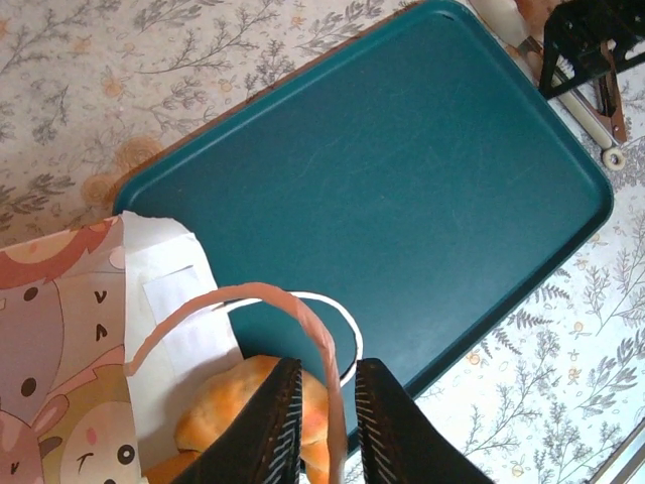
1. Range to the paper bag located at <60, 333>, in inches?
5.4 in
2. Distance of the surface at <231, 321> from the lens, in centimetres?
30.2 cm
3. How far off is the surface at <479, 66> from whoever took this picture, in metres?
0.379 m
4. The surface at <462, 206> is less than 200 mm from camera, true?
no
